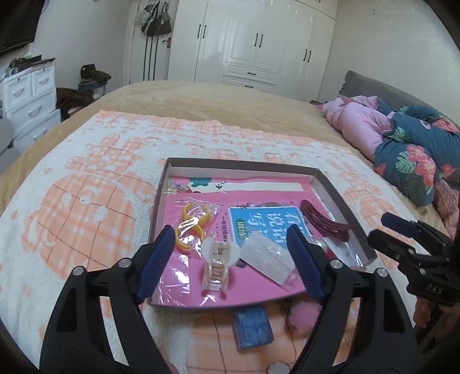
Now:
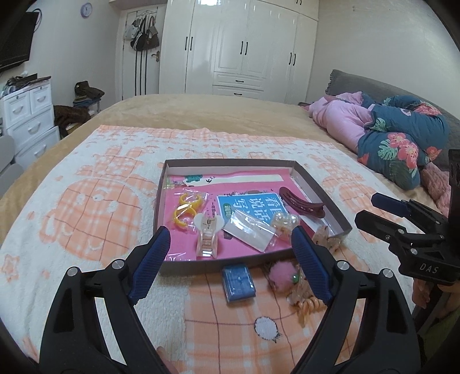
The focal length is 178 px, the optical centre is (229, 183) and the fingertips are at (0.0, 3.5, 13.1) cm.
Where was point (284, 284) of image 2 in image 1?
[306, 328]
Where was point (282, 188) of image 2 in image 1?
[303, 201]
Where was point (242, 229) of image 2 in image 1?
[258, 256]
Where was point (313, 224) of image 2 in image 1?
[337, 249]
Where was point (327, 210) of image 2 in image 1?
[353, 234]
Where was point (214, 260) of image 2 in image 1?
[225, 303]
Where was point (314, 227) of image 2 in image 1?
[338, 252]
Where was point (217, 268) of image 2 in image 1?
[227, 309]
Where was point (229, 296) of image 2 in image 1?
[241, 344]
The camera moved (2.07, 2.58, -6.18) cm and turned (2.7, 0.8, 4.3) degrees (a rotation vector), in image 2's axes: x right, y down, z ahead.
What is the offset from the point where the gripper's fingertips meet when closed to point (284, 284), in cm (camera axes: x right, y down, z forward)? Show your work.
Match in image 1: (306, 328)
Lens distortion: too large to triangulate
Depth: about 17.2 cm
Right of the camera: about 6.3 cm
Down from the camera: about 11.5 cm
Offset = (right, down, depth) - fingertips = (6.3, 11.5, 17.2) - (0.0, 3.5, 13.1) = (6.3, 8.0, 4.1) cm
Between the fingers? no
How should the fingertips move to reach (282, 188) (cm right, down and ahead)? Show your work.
Match in image 1: (303, 201)
Lens distortion: too large to triangulate
Depth: about 35.6 cm
Right of the camera: about 10.9 cm
Down from the camera: about 1.1 cm
Offset = (right, down, depth) - fingertips = (10.9, 1.1, 35.6) - (0.0, 3.5, 13.1) = (10.9, -2.4, 22.5) cm
Between the fingers? no
